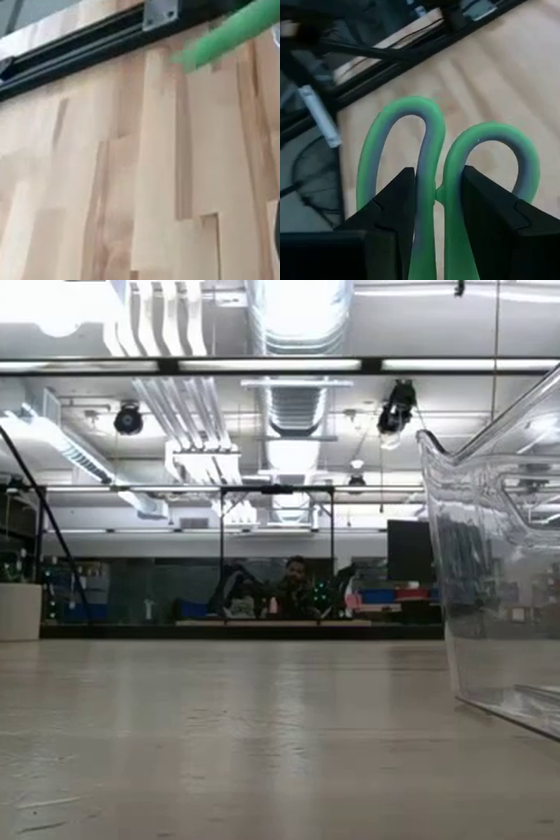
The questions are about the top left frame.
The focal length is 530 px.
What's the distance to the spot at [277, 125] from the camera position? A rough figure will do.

The camera is 52 centimeters from the spot at [277, 125].

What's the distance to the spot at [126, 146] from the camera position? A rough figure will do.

The camera is 60 centimeters from the spot at [126, 146].

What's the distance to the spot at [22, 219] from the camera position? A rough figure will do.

The camera is 61 centimeters from the spot at [22, 219].

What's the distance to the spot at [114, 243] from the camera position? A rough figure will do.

The camera is 52 centimeters from the spot at [114, 243].

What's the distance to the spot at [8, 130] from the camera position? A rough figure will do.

The camera is 74 centimeters from the spot at [8, 130].

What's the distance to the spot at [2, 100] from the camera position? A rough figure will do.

The camera is 80 centimeters from the spot at [2, 100].

